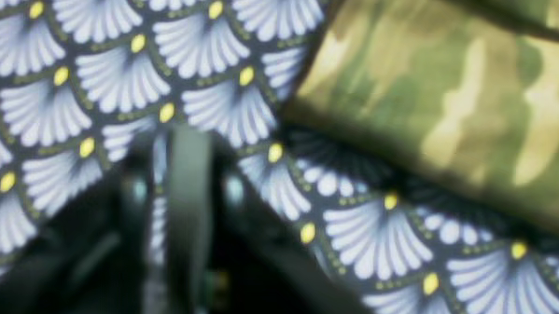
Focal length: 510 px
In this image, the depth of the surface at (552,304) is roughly 16.7 cm.
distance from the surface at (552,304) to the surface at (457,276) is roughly 2.8 cm
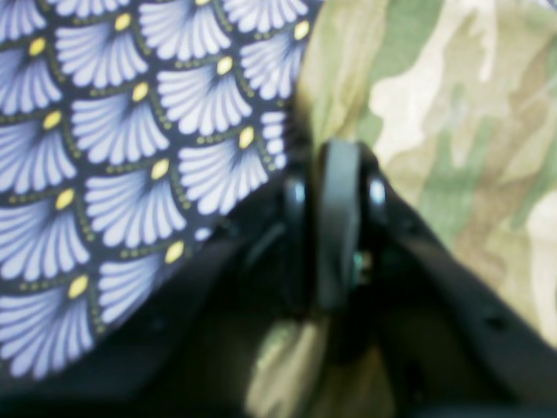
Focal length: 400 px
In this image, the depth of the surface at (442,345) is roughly 6.5 cm.
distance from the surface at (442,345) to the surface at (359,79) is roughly 9.2 cm
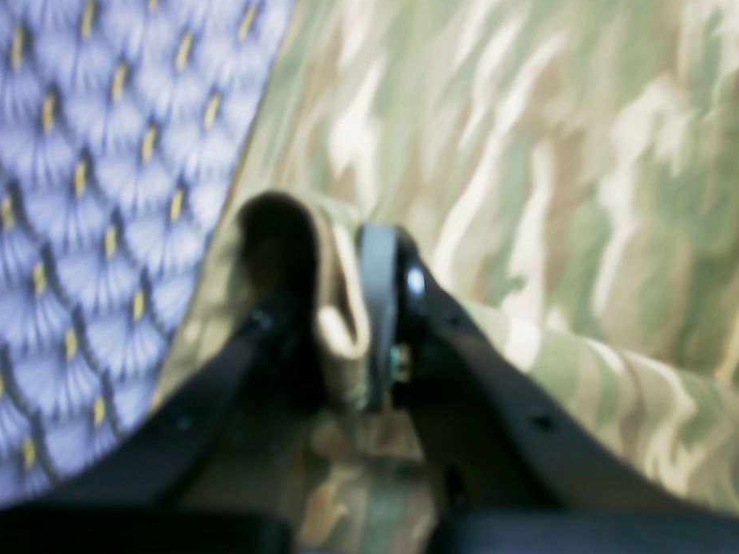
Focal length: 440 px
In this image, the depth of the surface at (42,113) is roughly 17.1 cm.
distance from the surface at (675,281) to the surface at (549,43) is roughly 12.6 cm
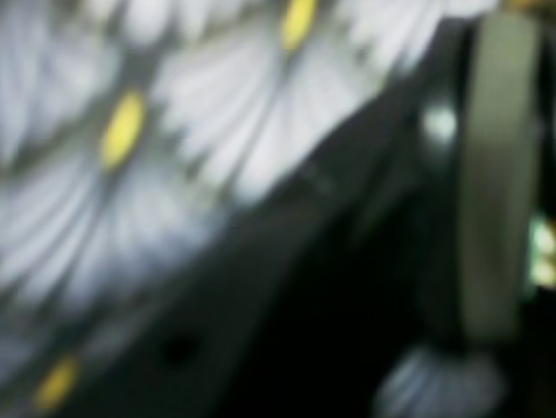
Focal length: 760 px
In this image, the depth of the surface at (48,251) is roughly 11.5 cm.
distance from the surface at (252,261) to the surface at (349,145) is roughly 2.3 cm
